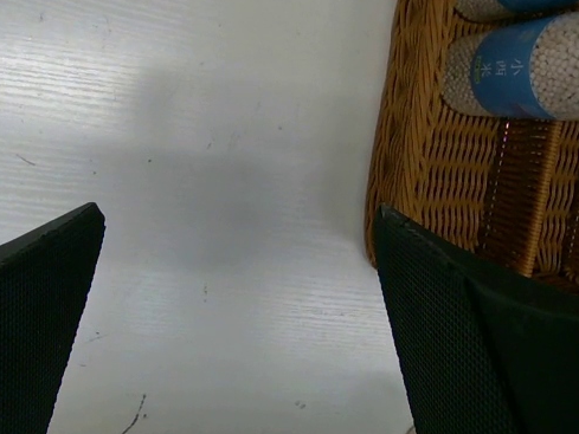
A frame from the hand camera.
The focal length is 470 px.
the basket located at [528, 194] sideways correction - right 19.3 centimeters
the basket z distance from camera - 31.5 centimeters
